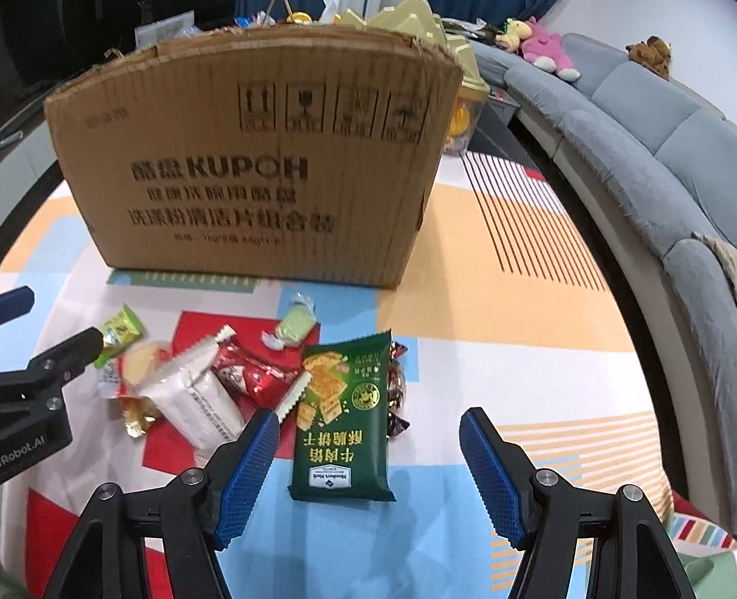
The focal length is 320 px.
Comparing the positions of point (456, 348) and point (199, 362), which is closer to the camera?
point (199, 362)

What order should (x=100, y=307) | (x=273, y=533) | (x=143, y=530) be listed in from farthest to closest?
(x=100, y=307) > (x=273, y=533) > (x=143, y=530)

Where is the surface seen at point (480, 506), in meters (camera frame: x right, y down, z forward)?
(0.062, 0.112, 0.143)

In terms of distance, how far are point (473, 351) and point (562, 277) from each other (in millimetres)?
140

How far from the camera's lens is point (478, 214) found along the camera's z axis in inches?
11.65

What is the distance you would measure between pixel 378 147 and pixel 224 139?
71 millimetres

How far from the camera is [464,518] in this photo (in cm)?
13.8

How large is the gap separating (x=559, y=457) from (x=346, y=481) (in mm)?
139

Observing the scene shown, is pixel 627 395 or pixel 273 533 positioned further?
pixel 627 395

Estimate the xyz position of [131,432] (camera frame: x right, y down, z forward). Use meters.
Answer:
(-0.133, 0.071, 0.134)

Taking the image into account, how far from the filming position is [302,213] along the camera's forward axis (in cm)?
16.7

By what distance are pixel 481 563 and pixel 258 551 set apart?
0.383ft

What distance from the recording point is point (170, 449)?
13.9cm

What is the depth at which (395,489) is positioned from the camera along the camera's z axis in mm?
146

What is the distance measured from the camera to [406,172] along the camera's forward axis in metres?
0.14

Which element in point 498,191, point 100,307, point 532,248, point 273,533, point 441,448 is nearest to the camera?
point 273,533

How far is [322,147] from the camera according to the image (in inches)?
5.31

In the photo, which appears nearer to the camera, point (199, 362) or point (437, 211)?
point (199, 362)

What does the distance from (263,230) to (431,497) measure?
0.568 feet

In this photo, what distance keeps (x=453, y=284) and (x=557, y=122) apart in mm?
1201

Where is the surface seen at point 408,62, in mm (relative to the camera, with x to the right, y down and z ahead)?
(15, -94, 102)

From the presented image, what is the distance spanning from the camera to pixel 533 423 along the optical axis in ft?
0.58

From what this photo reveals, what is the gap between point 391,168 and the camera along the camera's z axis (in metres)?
0.14
